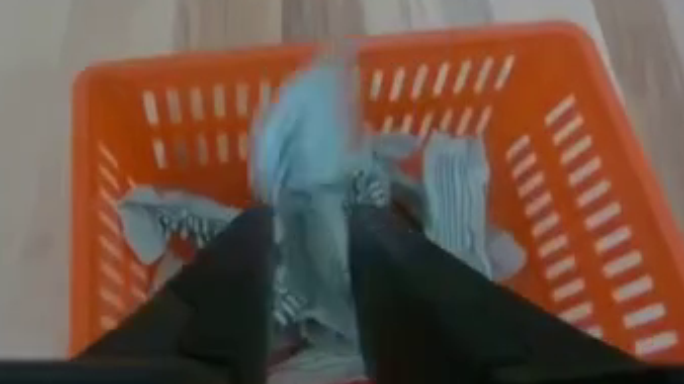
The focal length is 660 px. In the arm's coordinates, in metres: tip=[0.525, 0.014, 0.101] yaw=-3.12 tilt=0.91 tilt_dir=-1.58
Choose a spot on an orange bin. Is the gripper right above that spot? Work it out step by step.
Orange bin: at (504, 83)
Going straight down, the gripper lands at: (274, 362)
Offset right in the image ≈ 0.073 m
Offset up in the image ≈ 0.077 m
Image right, in the arm's axes = (cos(yaw), sin(yaw)) = (cos(-3.12), sin(-3.12)) = (-1.000, -0.022)
Image up, in the arm's axes = (-sin(yaw), cos(yaw)) = (0.022, -1.000)
Move = offset right * image right + offset up * image up = 0.073 * (-1.000, -0.022) + 0.077 * (0.022, -1.000) = (-0.071, -0.079) m
New position = tip + move = (0.525, 0.014) + (-0.071, -0.079) = (0.454, -0.065) m
Distance to move = sqrt((-0.071)^2 + (-0.079)^2) = 0.106 m
Lined up (within 0.02 m)? 0.106 >= 0.02, so no
